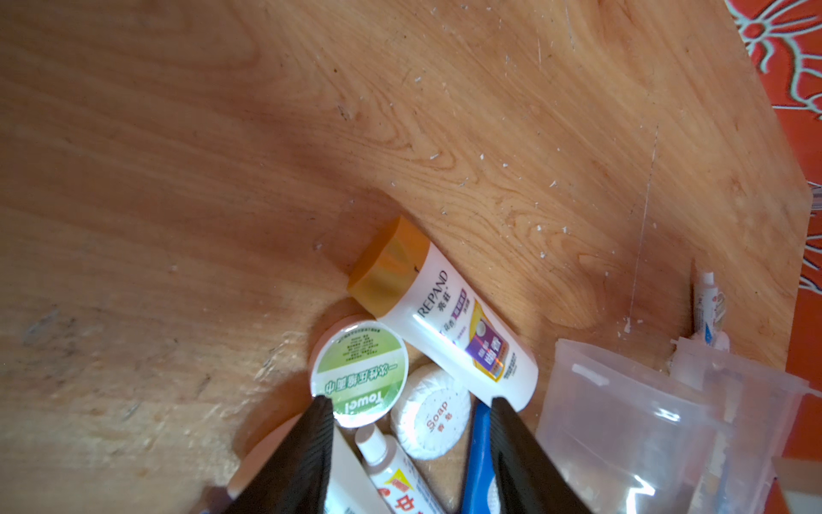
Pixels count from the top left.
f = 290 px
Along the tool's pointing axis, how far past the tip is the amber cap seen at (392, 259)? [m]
Something like 0.041 m.
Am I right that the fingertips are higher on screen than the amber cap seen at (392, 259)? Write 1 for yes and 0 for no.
0.
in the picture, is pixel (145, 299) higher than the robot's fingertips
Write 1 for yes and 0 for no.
1.
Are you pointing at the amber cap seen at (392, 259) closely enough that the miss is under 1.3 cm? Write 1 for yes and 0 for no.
0
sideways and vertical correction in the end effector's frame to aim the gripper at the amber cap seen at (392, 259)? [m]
Move 0.009 m left and 0.031 m up.
